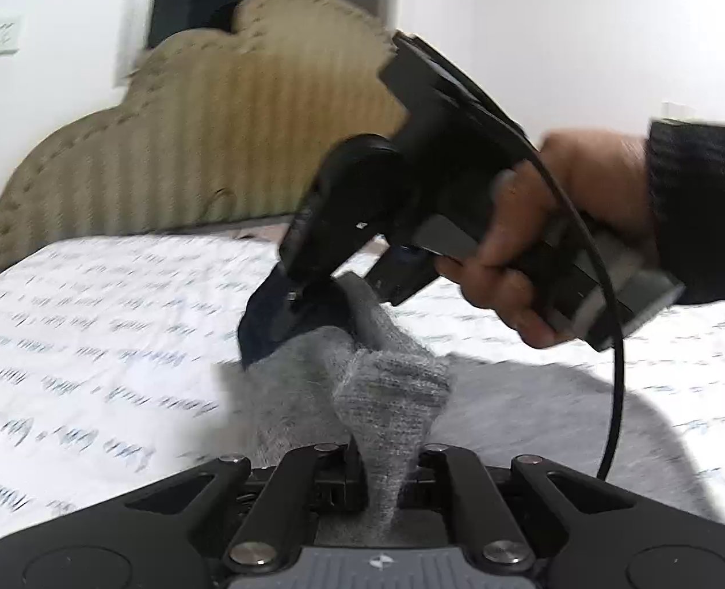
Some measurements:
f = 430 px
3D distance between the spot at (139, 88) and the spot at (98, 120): 13.2 centimeters.
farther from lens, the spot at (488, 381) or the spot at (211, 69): The spot at (211, 69).
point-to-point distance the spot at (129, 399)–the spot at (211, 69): 101.1 centimeters.
